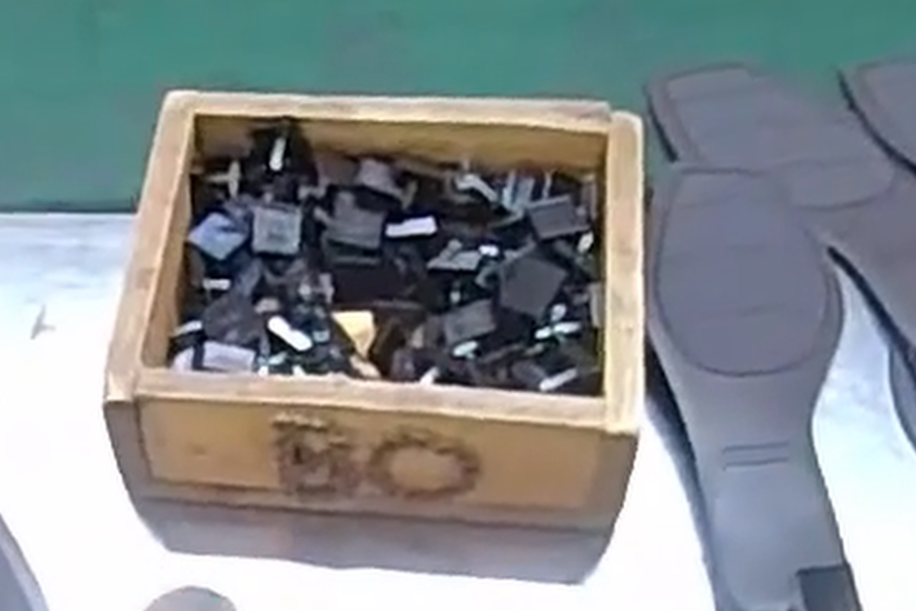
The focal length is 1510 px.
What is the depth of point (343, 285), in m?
0.52
